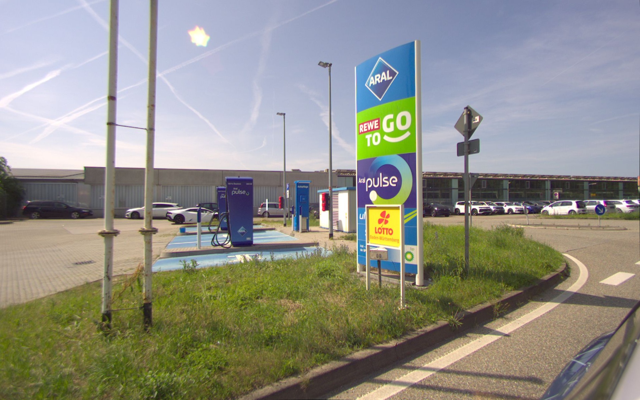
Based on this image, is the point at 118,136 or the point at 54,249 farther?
the point at 54,249

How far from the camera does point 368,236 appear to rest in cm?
442

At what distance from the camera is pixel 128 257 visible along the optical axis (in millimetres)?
10367

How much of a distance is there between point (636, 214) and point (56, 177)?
49811 mm

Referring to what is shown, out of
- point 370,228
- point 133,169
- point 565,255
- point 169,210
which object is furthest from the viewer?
point 133,169

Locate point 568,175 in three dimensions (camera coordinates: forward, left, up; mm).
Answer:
(49286, -37666, 2982)

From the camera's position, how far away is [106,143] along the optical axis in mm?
3261

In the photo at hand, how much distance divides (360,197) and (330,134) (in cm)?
611

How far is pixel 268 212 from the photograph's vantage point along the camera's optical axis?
32.7 meters

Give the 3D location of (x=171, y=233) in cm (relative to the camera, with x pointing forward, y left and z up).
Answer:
(1735, 758, -187)

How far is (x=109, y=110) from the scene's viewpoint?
10.7 feet

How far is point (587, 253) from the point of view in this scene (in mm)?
9296

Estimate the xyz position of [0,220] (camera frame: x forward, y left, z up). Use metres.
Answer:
(25.55, 24.33, -1.81)

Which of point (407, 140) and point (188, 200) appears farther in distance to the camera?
point (188, 200)

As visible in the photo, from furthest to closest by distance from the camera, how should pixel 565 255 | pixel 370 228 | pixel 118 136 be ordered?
pixel 565 255
pixel 370 228
pixel 118 136

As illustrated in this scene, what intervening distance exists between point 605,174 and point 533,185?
40.4ft

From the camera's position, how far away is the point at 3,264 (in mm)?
9355

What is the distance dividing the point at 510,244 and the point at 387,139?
5070 mm

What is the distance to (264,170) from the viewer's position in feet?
115

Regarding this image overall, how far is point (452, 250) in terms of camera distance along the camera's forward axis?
319 inches

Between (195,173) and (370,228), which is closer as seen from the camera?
(370,228)

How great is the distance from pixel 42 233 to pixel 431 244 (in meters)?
19.3

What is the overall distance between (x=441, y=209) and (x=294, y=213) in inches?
957
